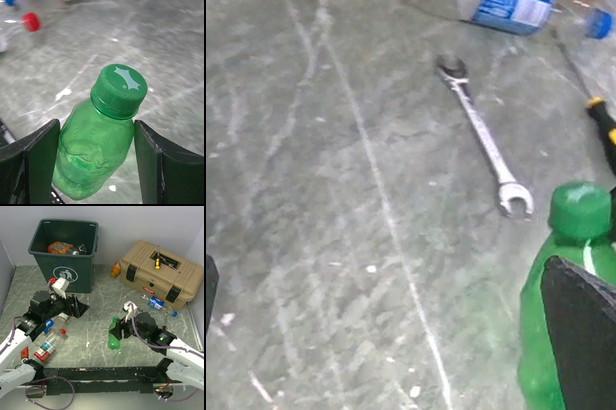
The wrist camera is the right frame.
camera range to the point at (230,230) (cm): 40
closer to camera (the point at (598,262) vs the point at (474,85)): point at (598,262)
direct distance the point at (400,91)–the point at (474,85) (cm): 8
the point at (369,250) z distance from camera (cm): 44
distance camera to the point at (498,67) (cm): 58
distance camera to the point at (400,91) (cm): 51
